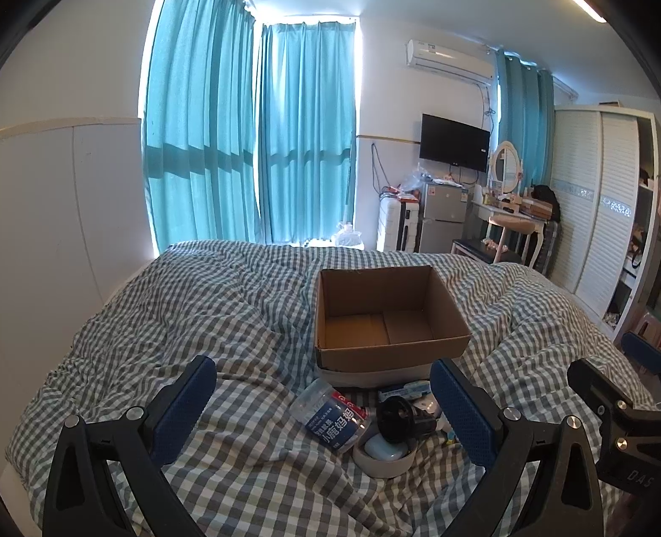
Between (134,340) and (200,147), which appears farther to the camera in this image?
(200,147)

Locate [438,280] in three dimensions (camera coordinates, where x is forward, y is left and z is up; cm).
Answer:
(44.2, -19.5, -2.0)

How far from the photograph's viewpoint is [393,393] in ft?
1.053

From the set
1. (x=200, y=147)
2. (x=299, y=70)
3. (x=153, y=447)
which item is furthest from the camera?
(x=299, y=70)

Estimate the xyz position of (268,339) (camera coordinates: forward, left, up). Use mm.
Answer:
(417, 105, -119)

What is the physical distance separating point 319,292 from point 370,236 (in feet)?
7.180

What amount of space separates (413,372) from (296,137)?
239.1 cm

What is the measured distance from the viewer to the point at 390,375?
338 mm

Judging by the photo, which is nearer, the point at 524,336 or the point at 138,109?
the point at 524,336

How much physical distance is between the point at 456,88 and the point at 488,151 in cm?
69.9

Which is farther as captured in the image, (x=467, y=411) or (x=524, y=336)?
(x=524, y=336)

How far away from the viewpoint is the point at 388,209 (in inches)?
79.18

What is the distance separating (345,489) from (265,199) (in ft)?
8.130

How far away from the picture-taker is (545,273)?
2.092 metres

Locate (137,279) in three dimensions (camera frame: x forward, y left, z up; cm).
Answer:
(62.3, 57.6, -2.2)

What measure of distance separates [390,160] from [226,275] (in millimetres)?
2084

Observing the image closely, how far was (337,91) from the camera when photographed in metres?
2.052

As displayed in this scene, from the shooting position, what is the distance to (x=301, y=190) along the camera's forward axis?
8.044 feet

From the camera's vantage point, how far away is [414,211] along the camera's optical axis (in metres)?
1.983

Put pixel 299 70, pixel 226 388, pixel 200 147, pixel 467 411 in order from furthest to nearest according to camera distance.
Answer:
pixel 299 70 > pixel 200 147 > pixel 226 388 > pixel 467 411

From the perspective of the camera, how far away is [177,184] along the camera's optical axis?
109.5 centimetres

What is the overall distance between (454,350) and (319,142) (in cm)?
235.1

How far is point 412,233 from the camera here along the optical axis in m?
2.055
